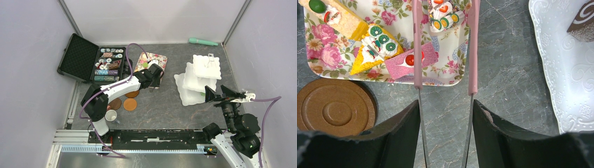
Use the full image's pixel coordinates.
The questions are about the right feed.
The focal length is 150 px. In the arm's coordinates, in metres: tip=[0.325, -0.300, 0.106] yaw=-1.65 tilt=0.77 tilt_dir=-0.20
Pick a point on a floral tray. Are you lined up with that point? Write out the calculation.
Floral tray: pixel (443, 75)
Where the gripper would land if it went straight down: (440, 89)
Gap right in the picture ≈ 0.005 m
Gap up in the picture ≈ 0.021 m
Picture right, in the arm's axes = (cos(yaw), sin(yaw)) = (cos(-1.65), sin(-1.65)) = (-0.079, -0.997)
Picture up, in the arm's axes = (-sin(yaw), cos(yaw)) = (0.997, -0.079)
Move = gap right · picture right + gap up · picture up = 0.005 · (-0.079, -0.997) + 0.021 · (0.997, -0.079) = (0.021, -0.007) m
Goal = tip + move = (0.325, -0.300) + (0.021, -0.007) = (0.346, -0.307) m
Distance to move = √(0.021² + (-0.007)²) = 0.022 m
Lined up (within 0.02 m)? 0.022 ≥ 0.02, so no
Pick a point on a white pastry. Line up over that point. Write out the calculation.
White pastry: pixel (443, 14)
Where the gripper would land if it went straight down: (440, 89)
Gap right in the picture ≈ 0.003 m
Gap up in the picture ≈ 0.100 m
Picture right, in the arm's axes = (cos(yaw), sin(yaw)) = (cos(-1.65), sin(-1.65)) = (-0.079, -0.997)
Picture up, in the arm's axes = (-sin(yaw), cos(yaw)) = (0.997, -0.079)
Move = gap right · picture right + gap up · picture up = 0.003 · (-0.079, -0.997) + 0.100 · (0.997, -0.079) = (0.099, -0.011) m
Goal = tip + move = (0.325, -0.300) + (0.099, -0.011) = (0.424, -0.311) m
Distance to move = √(0.099² + (-0.011)²) = 0.100 m
Already lined up (within 0.02 m)? 0.100 ≥ 0.02, so no
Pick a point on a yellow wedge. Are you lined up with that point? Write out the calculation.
Yellow wedge: pixel (376, 45)
Where the gripper would land if it went straight down: (440, 89)
Gap right in the picture ≈ -0.078 m
Gap up in the picture ≈ 0.061 m
Picture right, in the arm's axes = (cos(yaw), sin(yaw)) = (cos(-1.65), sin(-1.65)) = (-0.079, -0.997)
Picture up, in the arm's axes = (-sin(yaw), cos(yaw)) = (0.997, -0.079)
Move = gap right · picture right + gap up · picture up = -0.078 · (-0.079, -0.997) + 0.061 · (0.997, -0.079) = (0.067, 0.073) m
Goal = tip + move = (0.325, -0.300) + (0.067, 0.073) = (0.392, -0.227) m
Distance to move = √(0.067² + 0.073²) = 0.099 m
Lined up (within 0.02 m)? 0.099 ≥ 0.02, so no
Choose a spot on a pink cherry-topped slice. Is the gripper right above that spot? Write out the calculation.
Pink cherry-topped slice: pixel (402, 64)
Where the gripper would land if it went straight down: (440, 89)
Gap right in the picture ≈ -0.050 m
Gap up in the picture ≈ 0.038 m
Picture right, in the arm's axes = (cos(yaw), sin(yaw)) = (cos(-1.65), sin(-1.65)) = (-0.079, -0.997)
Picture up, in the arm's axes = (-sin(yaw), cos(yaw)) = (0.997, -0.079)
Move = gap right · picture right + gap up · picture up = -0.050 · (-0.079, -0.997) + 0.038 · (0.997, -0.079) = (0.042, 0.047) m
Goal = tip + move = (0.325, -0.300) + (0.042, 0.047) = (0.367, -0.253) m
Distance to move = √(0.042² + 0.047²) = 0.063 m
Lined up (within 0.02 m)? 0.063 ≥ 0.02, so no
